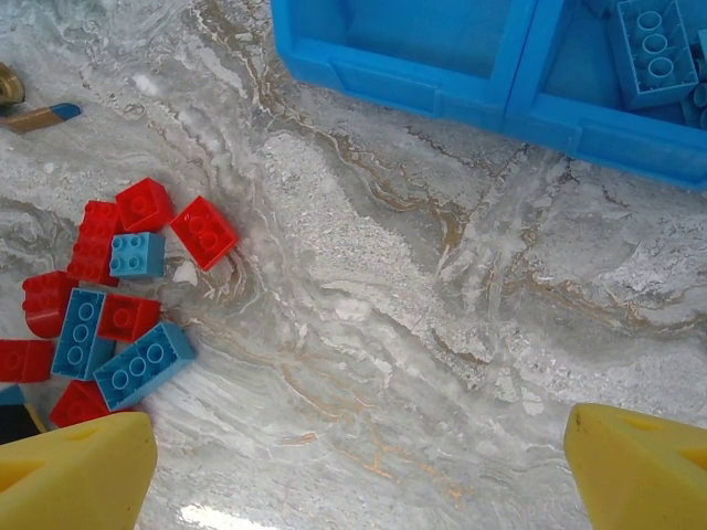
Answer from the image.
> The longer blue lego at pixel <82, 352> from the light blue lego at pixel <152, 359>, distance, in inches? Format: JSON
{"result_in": 2.3}
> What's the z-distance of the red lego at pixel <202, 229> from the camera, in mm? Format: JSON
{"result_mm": 307}
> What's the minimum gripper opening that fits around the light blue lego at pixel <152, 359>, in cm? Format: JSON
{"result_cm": 3.5}
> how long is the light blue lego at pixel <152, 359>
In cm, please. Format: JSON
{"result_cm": 6.8}
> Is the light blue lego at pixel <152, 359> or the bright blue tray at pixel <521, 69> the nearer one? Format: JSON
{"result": "bright blue tray"}
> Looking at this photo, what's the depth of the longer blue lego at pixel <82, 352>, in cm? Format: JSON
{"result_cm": 30.9}
